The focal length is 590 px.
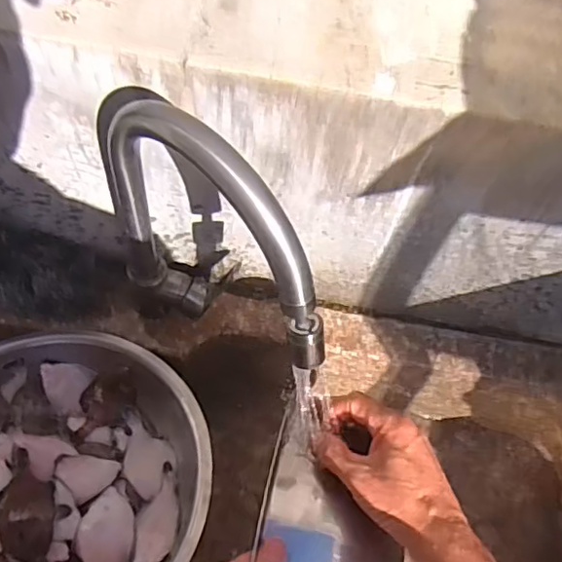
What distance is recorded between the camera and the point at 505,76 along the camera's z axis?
401mm

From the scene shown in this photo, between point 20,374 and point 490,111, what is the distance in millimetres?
521

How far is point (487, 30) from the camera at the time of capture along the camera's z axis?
41.2 cm

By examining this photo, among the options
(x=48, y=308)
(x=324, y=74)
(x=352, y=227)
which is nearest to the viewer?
(x=324, y=74)

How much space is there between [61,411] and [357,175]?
1.347 ft

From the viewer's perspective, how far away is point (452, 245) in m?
0.535

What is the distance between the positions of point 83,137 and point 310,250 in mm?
228

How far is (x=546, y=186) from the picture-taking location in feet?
1.447

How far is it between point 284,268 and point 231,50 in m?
0.152

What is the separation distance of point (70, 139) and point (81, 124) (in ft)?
0.082

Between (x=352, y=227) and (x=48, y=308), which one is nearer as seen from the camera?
(x=352, y=227)

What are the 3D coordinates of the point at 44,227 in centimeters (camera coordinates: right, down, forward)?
(-25.4, -5.7, 62.4)

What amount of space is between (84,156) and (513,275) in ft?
1.305

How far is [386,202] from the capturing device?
0.490 meters

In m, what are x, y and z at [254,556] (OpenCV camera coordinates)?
(-0.019, 0.195, 0.408)

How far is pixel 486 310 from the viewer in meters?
0.628

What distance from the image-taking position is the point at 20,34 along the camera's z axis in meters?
0.390

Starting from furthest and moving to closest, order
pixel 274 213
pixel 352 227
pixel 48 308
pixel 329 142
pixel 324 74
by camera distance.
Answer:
pixel 48 308 → pixel 352 227 → pixel 329 142 → pixel 324 74 → pixel 274 213

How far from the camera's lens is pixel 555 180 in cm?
43.5

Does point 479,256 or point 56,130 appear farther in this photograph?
point 479,256

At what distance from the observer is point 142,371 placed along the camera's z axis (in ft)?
2.034

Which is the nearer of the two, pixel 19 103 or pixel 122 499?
pixel 19 103

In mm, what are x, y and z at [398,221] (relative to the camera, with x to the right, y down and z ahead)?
(100, -50, 513)
